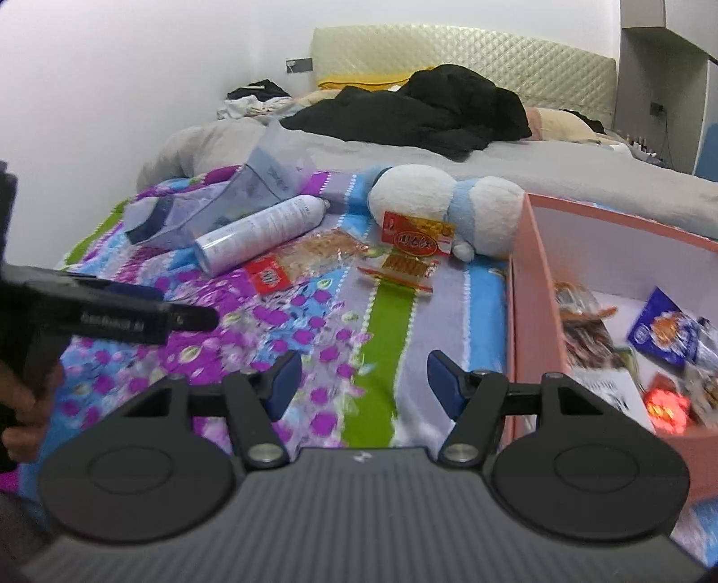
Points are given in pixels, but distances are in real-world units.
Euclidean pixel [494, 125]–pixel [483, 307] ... 672 mm.
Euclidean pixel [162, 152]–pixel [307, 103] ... 510 mm.
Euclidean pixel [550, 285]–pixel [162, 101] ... 1625 mm.
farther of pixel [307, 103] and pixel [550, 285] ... Pixel [307, 103].
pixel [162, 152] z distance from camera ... 761 mm.
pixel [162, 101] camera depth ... 1154 mm.
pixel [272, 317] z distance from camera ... 359 mm.
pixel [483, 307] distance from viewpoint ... 358 mm.
